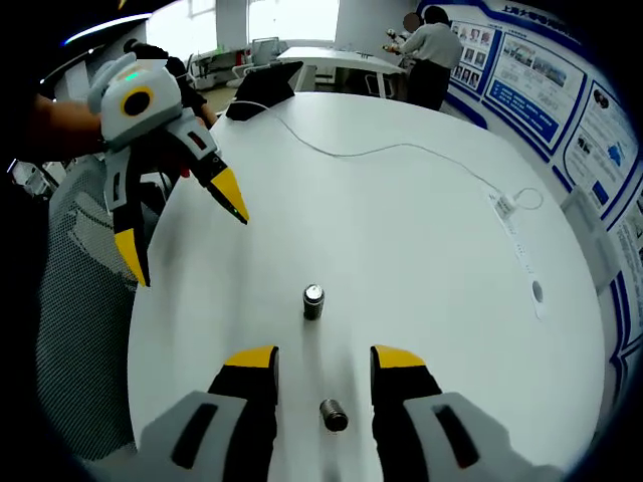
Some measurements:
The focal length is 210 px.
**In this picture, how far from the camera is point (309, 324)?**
18.7 cm.

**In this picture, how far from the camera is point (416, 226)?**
26.1 cm.

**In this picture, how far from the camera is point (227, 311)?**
18.5 cm.

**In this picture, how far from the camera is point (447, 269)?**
23.0 cm.

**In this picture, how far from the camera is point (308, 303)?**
15.6 cm.

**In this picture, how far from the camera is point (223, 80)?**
275.1 cm.

